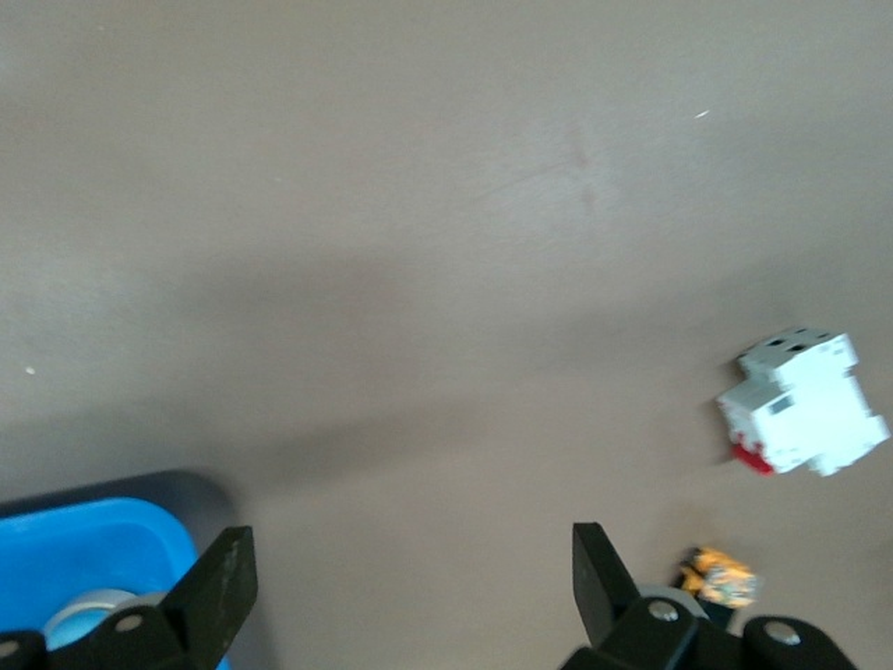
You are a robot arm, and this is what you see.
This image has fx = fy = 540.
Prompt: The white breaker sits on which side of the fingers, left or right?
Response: right

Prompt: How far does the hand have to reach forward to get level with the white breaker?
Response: ~0.139 metres

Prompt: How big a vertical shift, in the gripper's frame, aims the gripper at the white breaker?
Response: up by 0.005 metres

